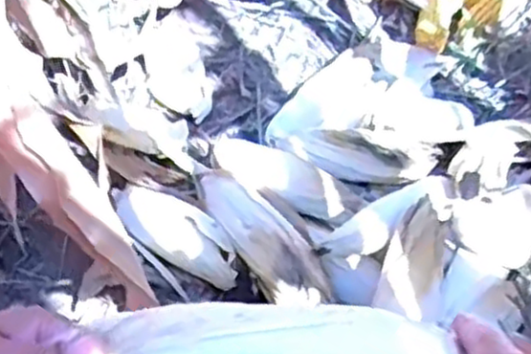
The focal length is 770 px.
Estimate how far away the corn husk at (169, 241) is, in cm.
93.6
